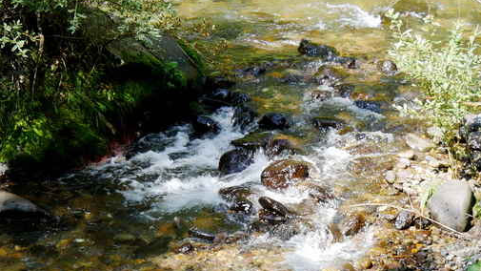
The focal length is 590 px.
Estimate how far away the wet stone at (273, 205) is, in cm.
643.2
